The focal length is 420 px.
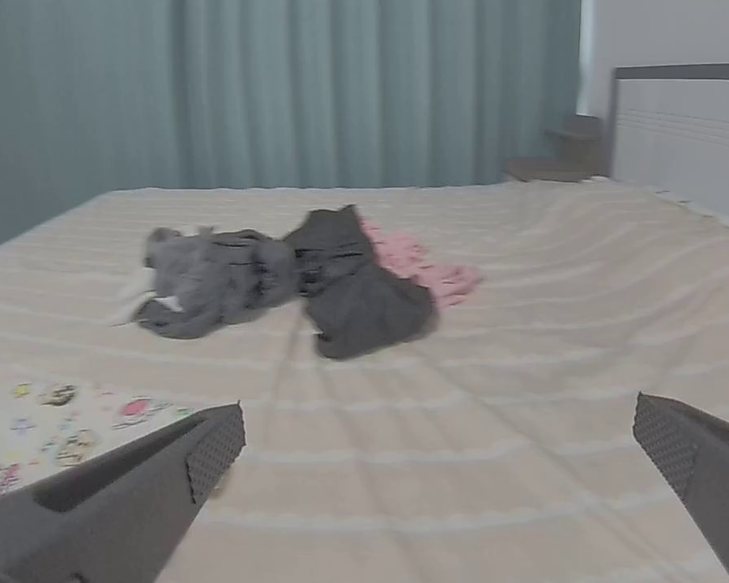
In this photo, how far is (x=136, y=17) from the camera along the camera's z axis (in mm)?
1449

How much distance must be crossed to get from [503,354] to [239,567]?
0.395 meters

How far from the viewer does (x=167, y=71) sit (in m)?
1.549

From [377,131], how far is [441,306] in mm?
1180

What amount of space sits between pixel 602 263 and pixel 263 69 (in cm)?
148.3

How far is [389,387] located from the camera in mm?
518

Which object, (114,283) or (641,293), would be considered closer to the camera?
(641,293)

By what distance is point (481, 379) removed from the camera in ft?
1.693

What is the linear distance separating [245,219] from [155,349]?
2.087 feet

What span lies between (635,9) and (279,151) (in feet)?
4.993

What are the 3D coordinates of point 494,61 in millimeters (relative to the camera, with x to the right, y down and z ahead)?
(539, -964, 1535)

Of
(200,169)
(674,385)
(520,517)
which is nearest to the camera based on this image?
(520,517)

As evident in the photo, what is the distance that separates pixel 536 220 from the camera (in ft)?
3.187

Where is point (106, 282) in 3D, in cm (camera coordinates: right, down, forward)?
(-53.1, 0.1, 81.5)

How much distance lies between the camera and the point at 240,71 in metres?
1.555

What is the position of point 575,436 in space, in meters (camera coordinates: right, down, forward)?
(0.217, 0.162, 0.411)

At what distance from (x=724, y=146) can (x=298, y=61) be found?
1.542 m

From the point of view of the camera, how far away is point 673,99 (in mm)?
949

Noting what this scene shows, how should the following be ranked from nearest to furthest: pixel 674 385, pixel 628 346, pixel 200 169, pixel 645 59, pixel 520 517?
pixel 520 517 < pixel 674 385 < pixel 628 346 < pixel 645 59 < pixel 200 169

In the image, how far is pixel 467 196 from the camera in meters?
1.295

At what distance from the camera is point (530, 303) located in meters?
0.661

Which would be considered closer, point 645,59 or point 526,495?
point 526,495
